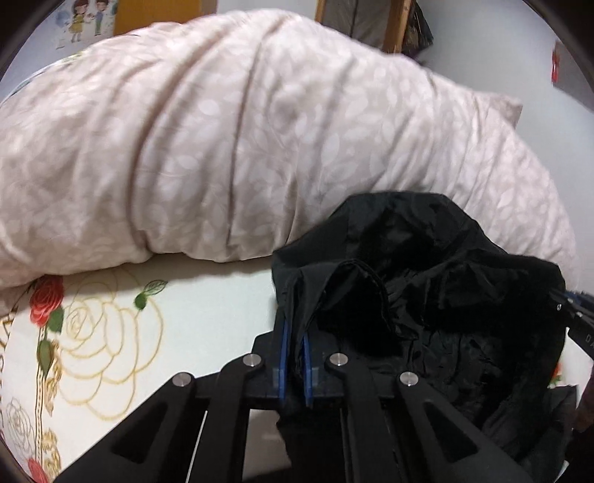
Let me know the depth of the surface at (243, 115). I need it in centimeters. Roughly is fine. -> Around 17 cm
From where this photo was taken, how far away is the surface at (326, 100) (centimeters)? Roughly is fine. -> Around 17 cm
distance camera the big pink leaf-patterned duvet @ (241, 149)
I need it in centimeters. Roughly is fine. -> Around 18 cm
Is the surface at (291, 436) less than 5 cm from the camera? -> No
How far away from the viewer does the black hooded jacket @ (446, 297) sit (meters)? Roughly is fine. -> Around 0.19 m
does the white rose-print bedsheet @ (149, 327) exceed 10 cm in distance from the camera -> Yes
